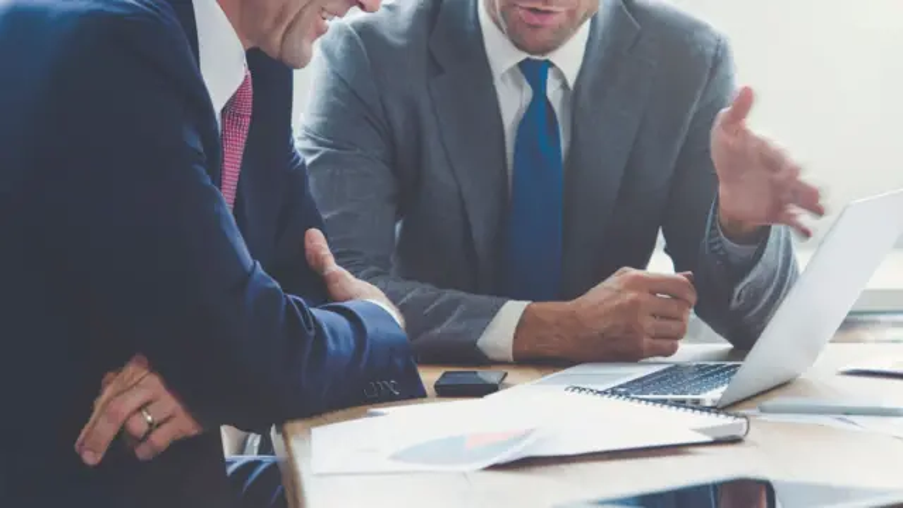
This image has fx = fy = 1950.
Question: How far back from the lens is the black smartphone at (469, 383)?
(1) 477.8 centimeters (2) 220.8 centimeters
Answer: 2

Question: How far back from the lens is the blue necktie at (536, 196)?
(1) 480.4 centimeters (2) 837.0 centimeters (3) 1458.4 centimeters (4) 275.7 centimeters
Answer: 4

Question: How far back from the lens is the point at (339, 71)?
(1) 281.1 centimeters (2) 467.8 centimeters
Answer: 1

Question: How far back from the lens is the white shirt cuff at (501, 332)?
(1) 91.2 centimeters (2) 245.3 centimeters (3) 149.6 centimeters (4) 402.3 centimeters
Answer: 2

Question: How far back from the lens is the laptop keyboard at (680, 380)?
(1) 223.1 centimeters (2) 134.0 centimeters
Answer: 1

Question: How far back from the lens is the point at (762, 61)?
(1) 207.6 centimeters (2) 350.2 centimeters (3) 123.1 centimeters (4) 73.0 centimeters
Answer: 2

